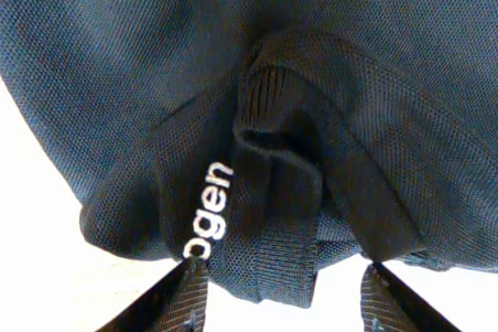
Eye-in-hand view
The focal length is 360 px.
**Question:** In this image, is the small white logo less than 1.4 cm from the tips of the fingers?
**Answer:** No

